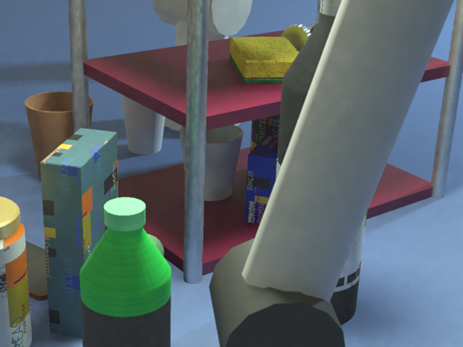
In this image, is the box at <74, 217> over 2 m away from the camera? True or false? False
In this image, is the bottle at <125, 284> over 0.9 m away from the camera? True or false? False
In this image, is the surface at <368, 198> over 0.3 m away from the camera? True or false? True
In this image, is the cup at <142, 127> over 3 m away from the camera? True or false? False
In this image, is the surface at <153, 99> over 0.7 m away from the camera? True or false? True
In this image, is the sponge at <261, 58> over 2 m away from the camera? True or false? False
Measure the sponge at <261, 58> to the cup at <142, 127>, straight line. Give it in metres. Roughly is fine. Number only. 0.31
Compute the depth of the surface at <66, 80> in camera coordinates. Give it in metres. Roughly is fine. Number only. 1.50
